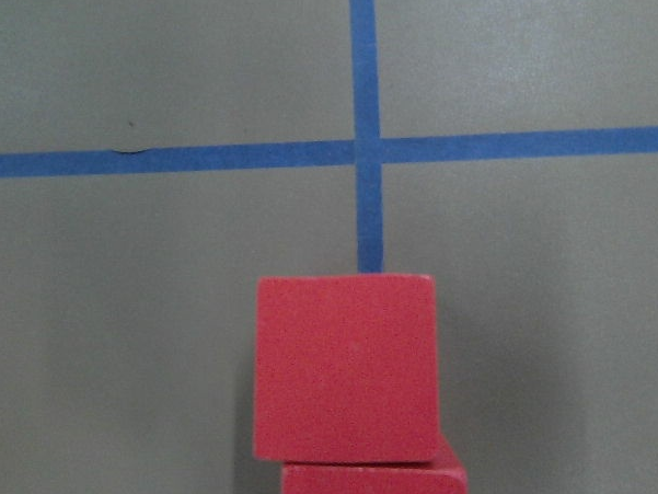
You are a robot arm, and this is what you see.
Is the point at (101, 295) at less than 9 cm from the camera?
No.
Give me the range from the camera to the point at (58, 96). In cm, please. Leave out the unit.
21
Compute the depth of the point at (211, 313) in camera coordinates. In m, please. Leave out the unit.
0.20
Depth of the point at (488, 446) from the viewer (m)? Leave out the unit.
0.18
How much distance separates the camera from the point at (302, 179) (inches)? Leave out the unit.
8
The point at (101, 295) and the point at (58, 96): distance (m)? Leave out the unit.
0.09
